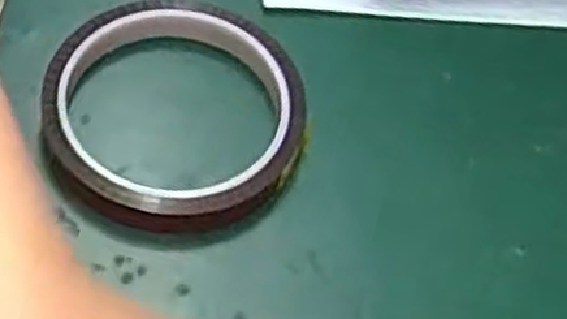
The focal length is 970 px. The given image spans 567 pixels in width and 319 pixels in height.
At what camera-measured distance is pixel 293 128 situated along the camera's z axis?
0.35 meters

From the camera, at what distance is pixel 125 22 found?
1.181 feet

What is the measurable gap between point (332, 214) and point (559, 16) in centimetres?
13.7

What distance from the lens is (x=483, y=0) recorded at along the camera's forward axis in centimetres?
40.4

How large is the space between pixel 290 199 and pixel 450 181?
5.7 cm

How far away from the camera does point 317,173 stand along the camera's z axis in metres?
0.35

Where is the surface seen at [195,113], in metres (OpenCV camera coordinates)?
(-0.033, -0.017, 0.362)

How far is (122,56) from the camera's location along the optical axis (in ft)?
1.19

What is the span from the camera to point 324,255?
0.34 metres

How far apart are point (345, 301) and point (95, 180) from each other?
0.09 m

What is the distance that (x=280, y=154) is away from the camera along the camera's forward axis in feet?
1.12

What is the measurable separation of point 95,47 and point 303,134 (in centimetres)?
8.3

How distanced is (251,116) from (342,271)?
6.9 cm

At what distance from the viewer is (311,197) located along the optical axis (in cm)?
34.6

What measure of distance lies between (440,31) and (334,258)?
11.3cm

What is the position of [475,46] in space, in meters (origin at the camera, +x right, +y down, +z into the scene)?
(0.074, -0.045, 0.396)

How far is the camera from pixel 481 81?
0.38 meters

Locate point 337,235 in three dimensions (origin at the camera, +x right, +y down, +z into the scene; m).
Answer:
(0.018, 0.025, 0.340)
